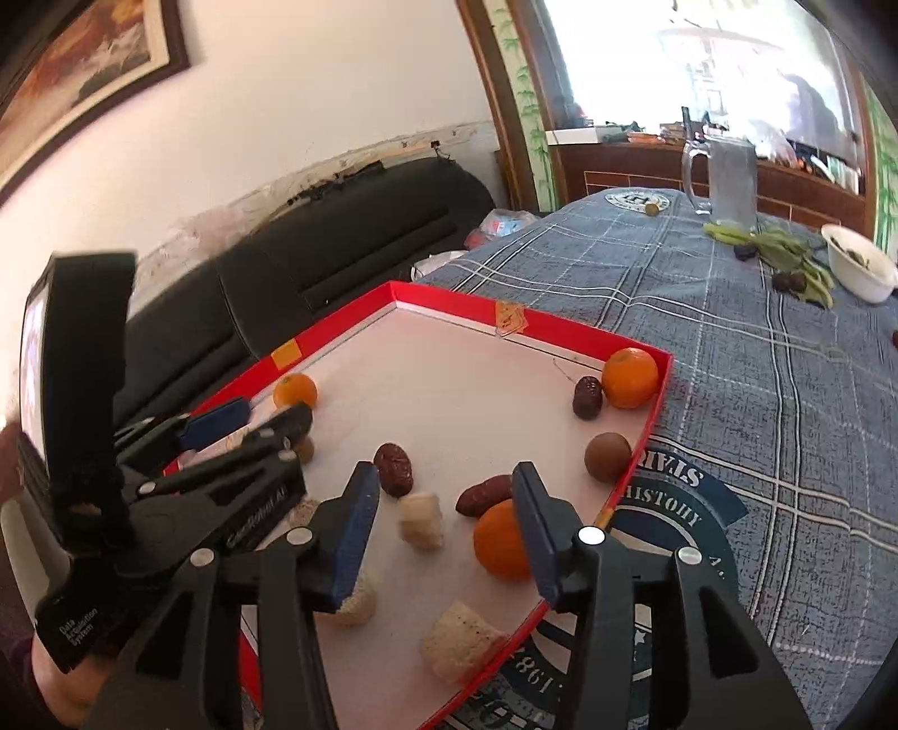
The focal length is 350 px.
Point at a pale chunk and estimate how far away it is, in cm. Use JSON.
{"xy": [421, 520], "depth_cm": 13.3}
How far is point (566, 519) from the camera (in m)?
0.082
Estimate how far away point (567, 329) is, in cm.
20.9
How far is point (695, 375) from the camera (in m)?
0.185
